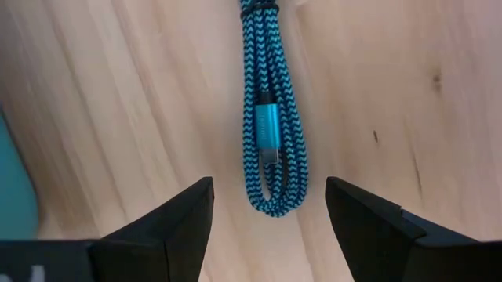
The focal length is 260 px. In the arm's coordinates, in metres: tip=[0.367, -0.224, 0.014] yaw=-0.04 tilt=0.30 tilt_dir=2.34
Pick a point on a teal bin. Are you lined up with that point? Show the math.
Teal bin: at (18, 199)
Where the gripper would land: (275, 182)
Offset right in the picture ≈ -0.145 m
Offset up in the picture ≈ -0.019 m
Picture right, in the arm's axes = (cos(yaw), sin(yaw)) = (cos(-0.04), sin(-0.04)) = (0.999, -0.040)
Picture up, in the arm's axes = (-sin(yaw), cos(yaw)) = (0.040, 0.999)
Move = offset right × picture right + offset up × picture up = -0.145 × (0.999, -0.040) + (-0.019) × (0.040, 0.999) = (-0.146, -0.013) m
New position = tip + move = (0.367, -0.224) + (-0.146, -0.013) = (0.221, -0.237) m
Length of the move = √((-0.146)² + (-0.013)²) = 0.147 m
Lined up (within 0.02 m)? 0.147 ≥ 0.02, so no
